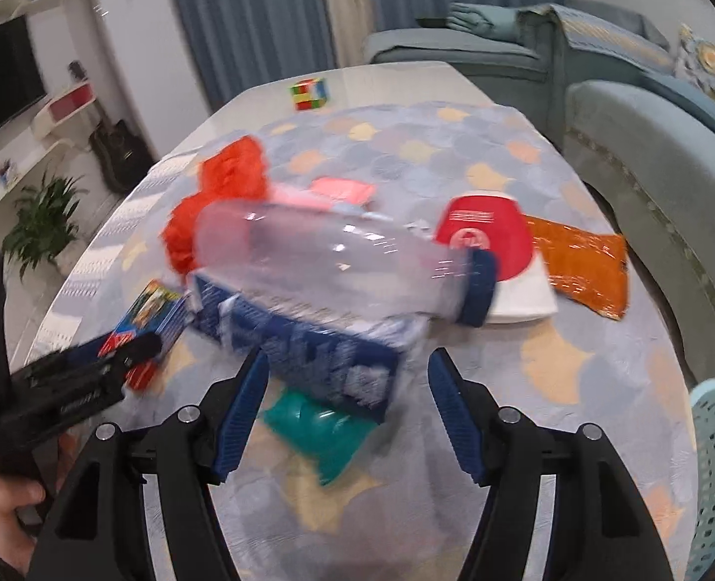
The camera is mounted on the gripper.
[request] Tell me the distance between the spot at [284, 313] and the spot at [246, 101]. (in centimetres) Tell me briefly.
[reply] Roughly 82.2 centimetres in a straight line.
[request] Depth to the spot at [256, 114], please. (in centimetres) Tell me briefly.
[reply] Approximately 55.8 centimetres.
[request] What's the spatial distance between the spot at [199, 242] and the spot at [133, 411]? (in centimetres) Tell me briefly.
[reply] It comes to 13.9 centimetres.
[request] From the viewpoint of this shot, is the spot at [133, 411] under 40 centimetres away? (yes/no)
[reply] yes
